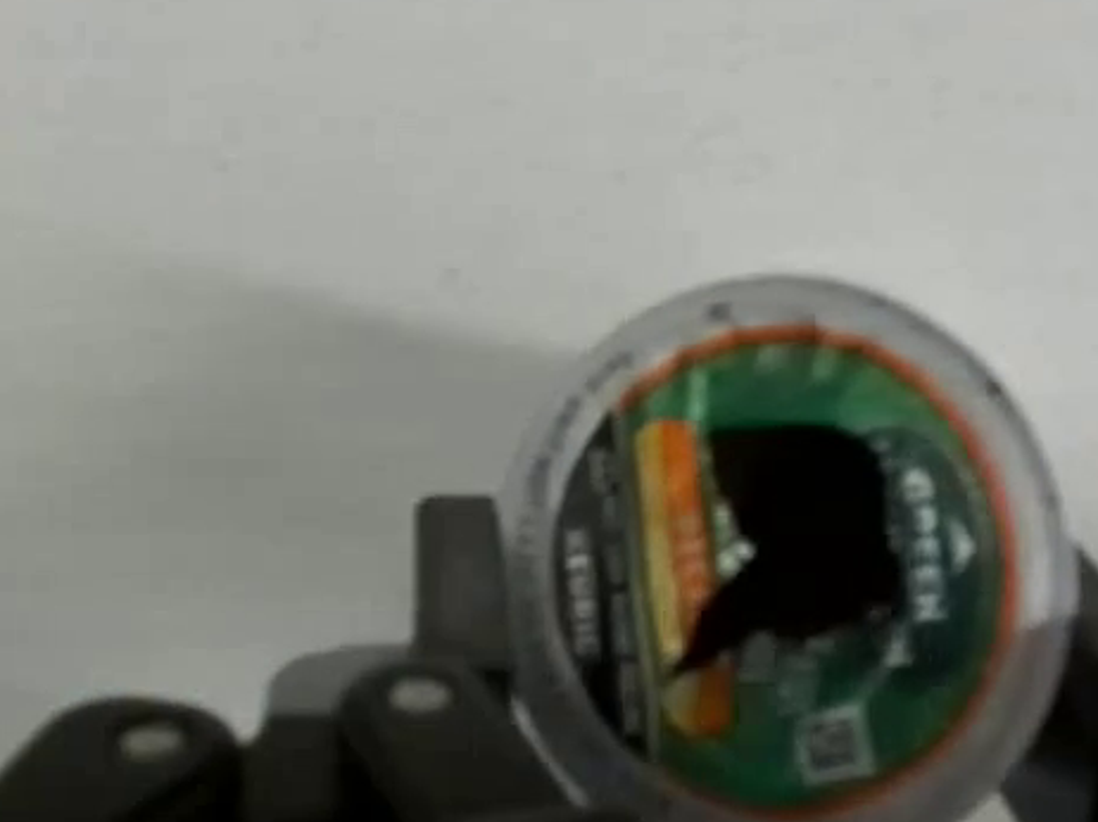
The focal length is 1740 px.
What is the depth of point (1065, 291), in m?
0.187
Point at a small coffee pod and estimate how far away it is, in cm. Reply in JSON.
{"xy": [847, 702], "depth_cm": 14.4}
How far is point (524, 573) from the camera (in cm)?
15.1
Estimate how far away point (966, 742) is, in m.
0.143
